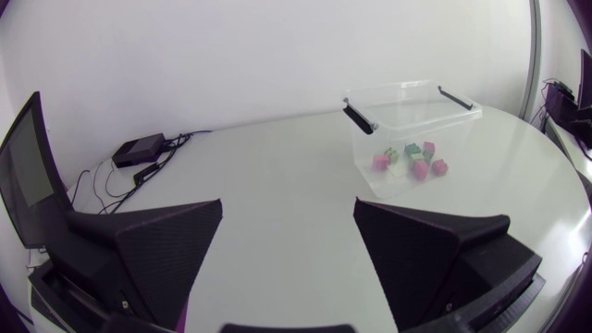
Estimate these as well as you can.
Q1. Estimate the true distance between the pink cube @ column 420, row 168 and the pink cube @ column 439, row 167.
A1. Around 7.5 cm.

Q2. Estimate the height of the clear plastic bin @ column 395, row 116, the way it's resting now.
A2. It's 18.0 cm tall.

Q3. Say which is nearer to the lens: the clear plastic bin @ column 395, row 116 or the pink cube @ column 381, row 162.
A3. The pink cube is closer.

